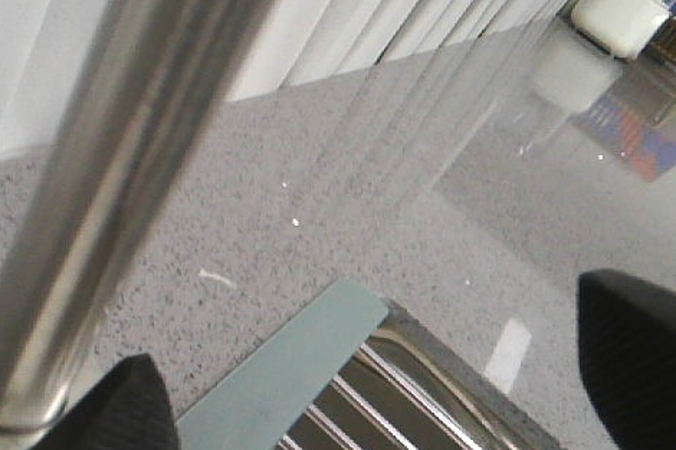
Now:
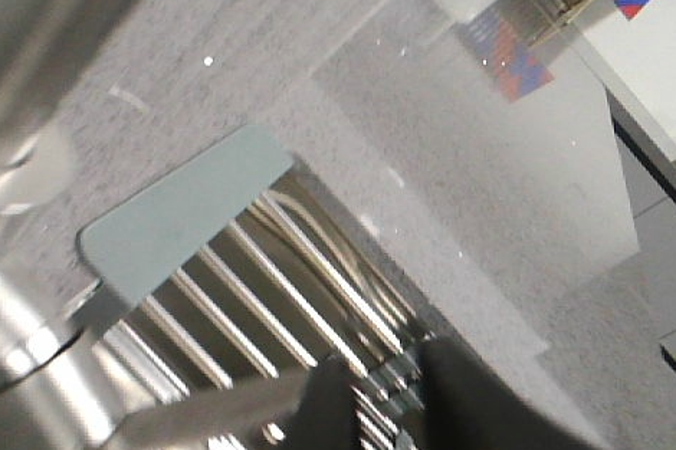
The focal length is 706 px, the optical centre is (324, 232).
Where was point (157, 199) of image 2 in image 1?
[246, 378]
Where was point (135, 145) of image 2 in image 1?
[224, 325]
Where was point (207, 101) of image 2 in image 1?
[297, 263]
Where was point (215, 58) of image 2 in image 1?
[303, 218]
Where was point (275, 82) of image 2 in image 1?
[367, 228]
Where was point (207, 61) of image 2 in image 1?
[295, 222]
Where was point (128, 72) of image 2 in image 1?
[217, 250]
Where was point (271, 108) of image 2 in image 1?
[364, 256]
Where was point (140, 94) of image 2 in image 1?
[229, 270]
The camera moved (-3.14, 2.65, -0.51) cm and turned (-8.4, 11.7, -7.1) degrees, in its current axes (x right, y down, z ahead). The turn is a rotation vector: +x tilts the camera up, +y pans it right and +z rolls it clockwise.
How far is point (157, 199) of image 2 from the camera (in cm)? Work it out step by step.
In image 1: (246, 378)
Lens distortion: small
Without the rotation = (246, 378) rotated by (8.4, -11.7, 7.1) degrees = (86, 257)
Disparity in x = 86 − 157 = -71 px
Pixels from centre = 86 − 324 = -238 px
Depth = (focal length × move right − pixels from centre × move ahead) / disparity = (706 × (-3.14) − (-238) × (-0.51)) / (-71) = (-2216.84 − 121.38) / (-71) = -2338.22 / (-71) = 32.9 cm
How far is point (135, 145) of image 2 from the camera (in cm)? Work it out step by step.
In image 1: (224, 325)
Lens distortion: small
Without the rotation = (224, 325) rotated by (8.4, -11.7, 7.1) degrees = (67, 200)
Disparity in x = 67 − 135 = -68 px
Pixels from centre = 67 − 324 = -257 px
Depth = (focal length × move right − pixels from centre × move ahead) / disparity = (706 × (-3.14) − (-257) × (-0.51)) / (-68) = (-2216.84 − 131.07) / (-68) = -2347.91 / (-68) = 34.5 cm
